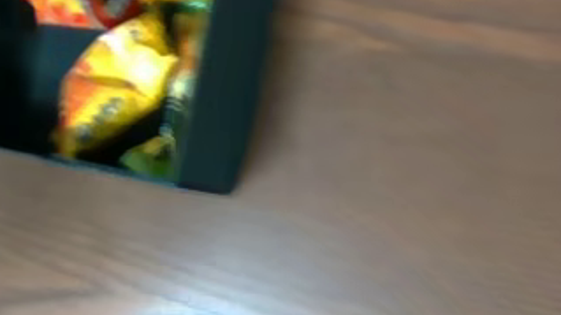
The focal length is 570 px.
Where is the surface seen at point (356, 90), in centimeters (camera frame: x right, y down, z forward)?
(4.6, -4.0, 35.0)

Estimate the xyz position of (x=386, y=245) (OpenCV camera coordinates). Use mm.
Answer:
(61, 52, 333)

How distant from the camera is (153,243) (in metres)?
0.372

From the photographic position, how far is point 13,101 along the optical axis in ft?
1.352

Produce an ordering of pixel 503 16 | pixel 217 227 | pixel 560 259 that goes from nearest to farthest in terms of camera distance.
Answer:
pixel 560 259 < pixel 503 16 < pixel 217 227

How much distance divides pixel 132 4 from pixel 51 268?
0.188 m

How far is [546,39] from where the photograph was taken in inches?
12.80

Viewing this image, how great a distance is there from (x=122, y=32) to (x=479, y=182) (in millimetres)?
229

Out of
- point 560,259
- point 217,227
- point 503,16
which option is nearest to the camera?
point 560,259

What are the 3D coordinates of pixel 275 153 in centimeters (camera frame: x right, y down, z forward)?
(-0.4, -0.2, 35.8)

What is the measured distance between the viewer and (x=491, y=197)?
0.321 meters

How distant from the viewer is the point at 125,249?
0.377m

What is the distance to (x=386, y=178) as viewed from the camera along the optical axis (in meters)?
0.338

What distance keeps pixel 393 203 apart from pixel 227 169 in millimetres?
100

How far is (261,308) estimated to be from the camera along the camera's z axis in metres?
0.347

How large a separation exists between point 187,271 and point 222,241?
0.101ft

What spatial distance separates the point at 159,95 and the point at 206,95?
64 mm

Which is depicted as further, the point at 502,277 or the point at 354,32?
the point at 354,32

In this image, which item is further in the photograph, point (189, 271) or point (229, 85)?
point (189, 271)

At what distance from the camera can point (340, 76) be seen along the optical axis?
1.161ft

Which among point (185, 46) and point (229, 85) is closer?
point (229, 85)

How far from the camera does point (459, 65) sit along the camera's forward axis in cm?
33.6

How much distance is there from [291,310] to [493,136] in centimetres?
15.5
